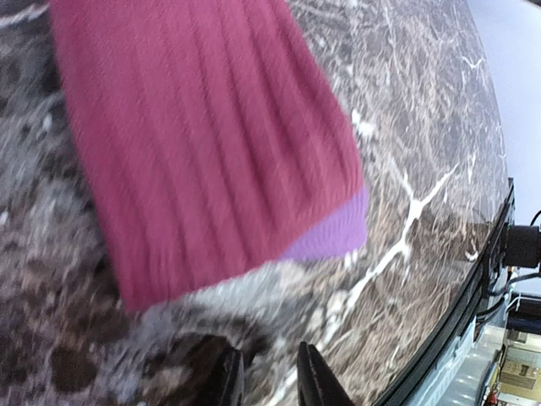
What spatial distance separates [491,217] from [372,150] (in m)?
0.30

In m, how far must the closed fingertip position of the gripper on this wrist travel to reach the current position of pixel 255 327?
0.01

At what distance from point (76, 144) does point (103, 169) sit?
1.3cm

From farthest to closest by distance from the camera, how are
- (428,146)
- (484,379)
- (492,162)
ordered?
(484,379) > (492,162) > (428,146)

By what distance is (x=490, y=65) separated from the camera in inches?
14.22

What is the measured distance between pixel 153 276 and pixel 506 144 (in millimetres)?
602

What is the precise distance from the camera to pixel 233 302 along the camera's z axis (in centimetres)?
9.6

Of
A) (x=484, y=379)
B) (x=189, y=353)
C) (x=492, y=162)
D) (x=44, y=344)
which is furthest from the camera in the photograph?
(x=484, y=379)

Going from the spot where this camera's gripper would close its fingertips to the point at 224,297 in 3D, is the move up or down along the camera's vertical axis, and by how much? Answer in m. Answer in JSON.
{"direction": "up", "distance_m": 0.020}

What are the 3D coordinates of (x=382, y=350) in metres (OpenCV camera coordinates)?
(0.072, 0.089, 0.152)

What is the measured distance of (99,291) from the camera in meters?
0.07

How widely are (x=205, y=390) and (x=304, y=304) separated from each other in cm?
6.1

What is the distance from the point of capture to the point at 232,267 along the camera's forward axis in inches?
3.18

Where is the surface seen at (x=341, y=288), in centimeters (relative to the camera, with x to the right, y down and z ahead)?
(3.5, 3.9, 12.6)

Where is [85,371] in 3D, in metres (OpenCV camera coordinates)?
(-0.054, 0.051, 0.067)

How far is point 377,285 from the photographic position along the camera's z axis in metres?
0.14

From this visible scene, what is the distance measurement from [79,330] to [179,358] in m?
0.03

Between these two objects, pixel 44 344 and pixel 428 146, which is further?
pixel 428 146

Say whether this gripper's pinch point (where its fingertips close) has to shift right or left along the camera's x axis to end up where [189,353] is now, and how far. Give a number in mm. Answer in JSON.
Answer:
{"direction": "left", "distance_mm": 27}

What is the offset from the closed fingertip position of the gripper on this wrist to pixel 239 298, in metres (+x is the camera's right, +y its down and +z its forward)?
(-0.010, -0.019, 0.007)

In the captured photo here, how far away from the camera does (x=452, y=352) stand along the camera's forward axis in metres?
0.23

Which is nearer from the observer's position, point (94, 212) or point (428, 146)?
point (94, 212)

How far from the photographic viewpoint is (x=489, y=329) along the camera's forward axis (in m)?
0.36

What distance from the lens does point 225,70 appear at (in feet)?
0.26

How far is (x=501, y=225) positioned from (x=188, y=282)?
437 mm

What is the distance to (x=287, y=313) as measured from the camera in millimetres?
109

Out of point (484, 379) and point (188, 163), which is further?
point (484, 379)
